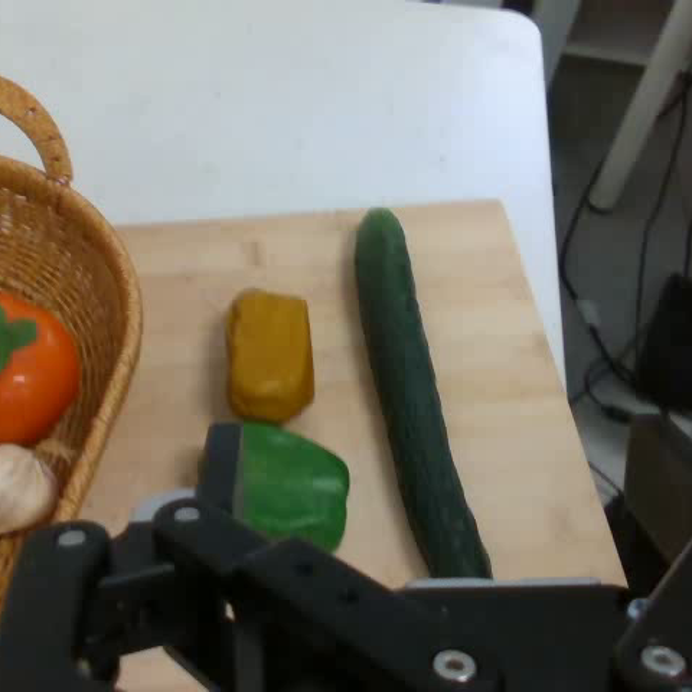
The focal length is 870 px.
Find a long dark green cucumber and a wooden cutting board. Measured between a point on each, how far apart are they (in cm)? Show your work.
Long dark green cucumber: at (441, 519), depth ≈ 48.8 cm
Wooden cutting board: at (518, 454), depth ≈ 54.3 cm
Gap in the image plane ≈ 6.4 cm
Depth gap = 54.3 - 48.8 = 5.5 cm
Distance = √(gap in the image plane² + depth gap²) = √(6.4² + 5.5²) = 8.4 cm
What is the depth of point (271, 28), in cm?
77.0
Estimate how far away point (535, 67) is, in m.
0.764
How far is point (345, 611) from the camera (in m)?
0.104
